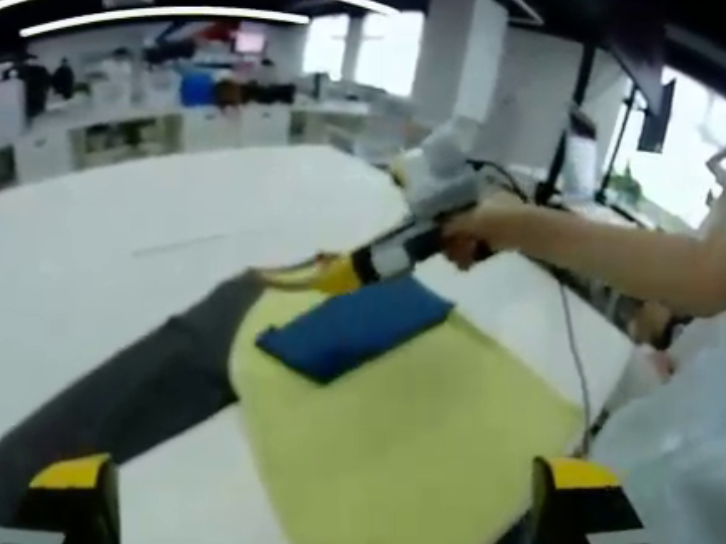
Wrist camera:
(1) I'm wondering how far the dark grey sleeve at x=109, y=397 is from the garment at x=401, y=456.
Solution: 28.7cm
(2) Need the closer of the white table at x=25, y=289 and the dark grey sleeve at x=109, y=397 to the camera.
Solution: The dark grey sleeve
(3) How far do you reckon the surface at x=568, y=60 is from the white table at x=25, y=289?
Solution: 528.7cm
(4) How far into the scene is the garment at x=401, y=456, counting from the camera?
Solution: 28.9cm
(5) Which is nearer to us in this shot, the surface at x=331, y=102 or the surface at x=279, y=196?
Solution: The surface at x=279, y=196
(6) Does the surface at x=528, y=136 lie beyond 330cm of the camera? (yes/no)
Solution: Yes
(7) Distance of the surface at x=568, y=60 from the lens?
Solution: 344.2cm
